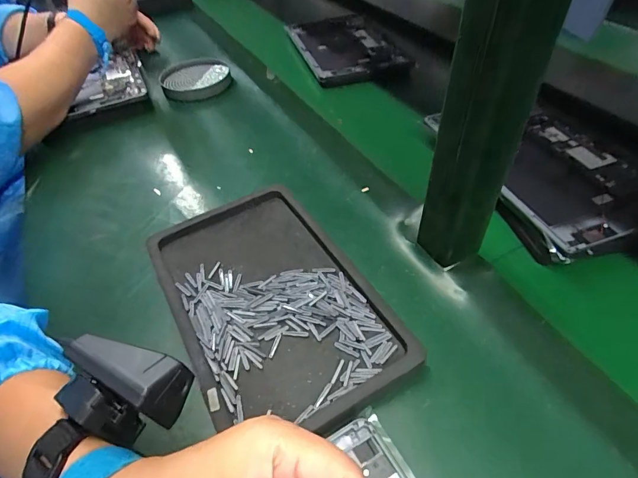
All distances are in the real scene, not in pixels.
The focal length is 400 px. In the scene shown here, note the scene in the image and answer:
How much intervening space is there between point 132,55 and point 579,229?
71.6 cm

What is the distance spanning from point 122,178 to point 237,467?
18.02 inches

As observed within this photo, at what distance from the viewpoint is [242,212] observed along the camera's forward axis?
428mm

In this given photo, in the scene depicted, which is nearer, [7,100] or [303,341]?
[303,341]

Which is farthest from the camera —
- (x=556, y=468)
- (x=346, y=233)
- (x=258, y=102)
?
(x=258, y=102)

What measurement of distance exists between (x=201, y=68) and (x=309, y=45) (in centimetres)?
21.8

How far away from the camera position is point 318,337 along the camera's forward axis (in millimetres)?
323

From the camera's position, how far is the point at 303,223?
1.326ft

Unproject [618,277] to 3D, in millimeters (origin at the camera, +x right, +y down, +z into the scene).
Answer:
(269, 35, 362)

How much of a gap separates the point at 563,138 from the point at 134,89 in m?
0.609

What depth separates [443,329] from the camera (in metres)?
0.336

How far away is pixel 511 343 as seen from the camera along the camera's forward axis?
12.70 inches

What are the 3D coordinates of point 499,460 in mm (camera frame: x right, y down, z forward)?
(120, 147, 268)

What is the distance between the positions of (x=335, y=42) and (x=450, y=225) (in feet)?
1.902

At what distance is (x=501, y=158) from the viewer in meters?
0.295

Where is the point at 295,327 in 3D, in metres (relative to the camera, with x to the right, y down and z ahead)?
(-0.019, 0.072, 0.329)

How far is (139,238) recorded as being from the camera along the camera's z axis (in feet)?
1.380

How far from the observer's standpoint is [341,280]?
1.176 feet

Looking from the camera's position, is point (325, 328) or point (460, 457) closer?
point (460, 457)

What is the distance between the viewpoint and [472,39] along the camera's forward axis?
243mm

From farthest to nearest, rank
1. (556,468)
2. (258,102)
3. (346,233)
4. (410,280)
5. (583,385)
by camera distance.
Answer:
(258,102) → (346,233) → (410,280) → (583,385) → (556,468)

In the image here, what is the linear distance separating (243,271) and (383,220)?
15.5 centimetres

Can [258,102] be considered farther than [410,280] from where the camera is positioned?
Yes
